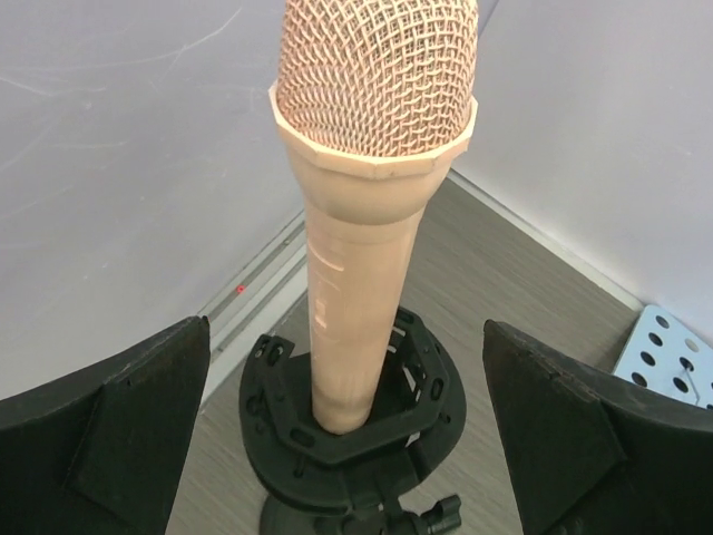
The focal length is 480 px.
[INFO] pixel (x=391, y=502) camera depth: 8.0 in
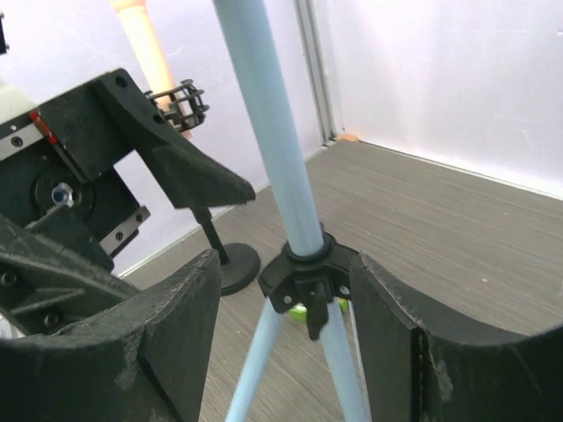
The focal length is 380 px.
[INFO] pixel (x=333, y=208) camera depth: 27.4 in
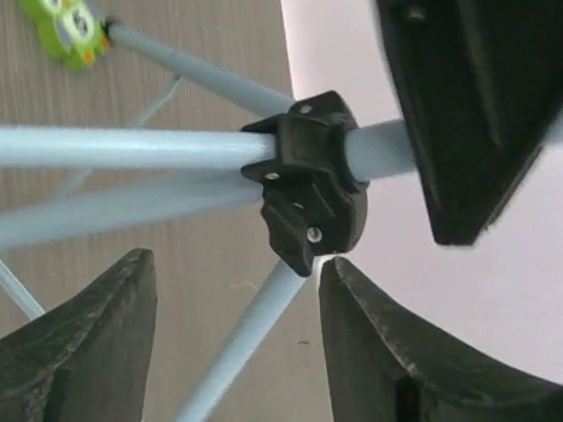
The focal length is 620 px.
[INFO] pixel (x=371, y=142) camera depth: 8.1 in
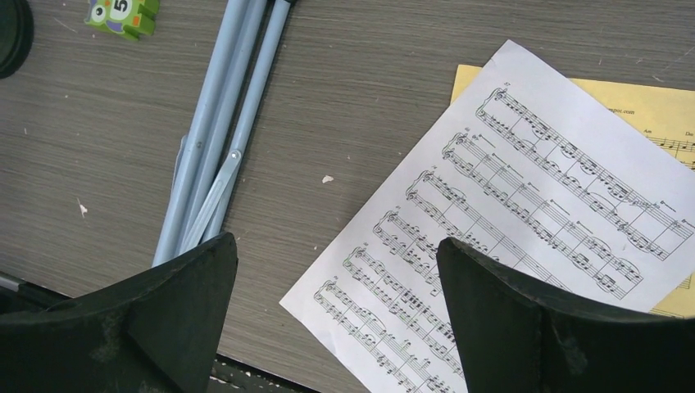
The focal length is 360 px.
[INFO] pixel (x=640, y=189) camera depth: 10.3 in
